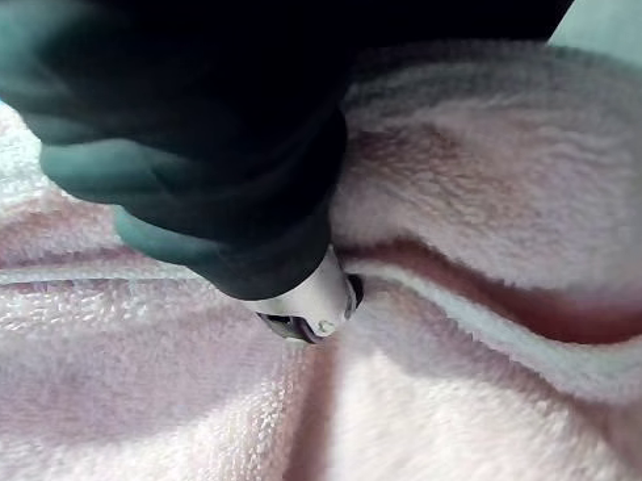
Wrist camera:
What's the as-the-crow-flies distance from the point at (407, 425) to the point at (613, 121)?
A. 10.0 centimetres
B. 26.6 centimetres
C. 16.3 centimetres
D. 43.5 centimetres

A

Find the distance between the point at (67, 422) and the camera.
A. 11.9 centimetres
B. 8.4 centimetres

A

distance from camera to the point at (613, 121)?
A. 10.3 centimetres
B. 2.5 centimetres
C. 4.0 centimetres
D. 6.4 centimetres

A

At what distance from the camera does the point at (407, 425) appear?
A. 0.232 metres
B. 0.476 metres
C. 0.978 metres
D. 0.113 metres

D

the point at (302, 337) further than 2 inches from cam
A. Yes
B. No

A

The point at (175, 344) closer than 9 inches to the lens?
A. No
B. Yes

B

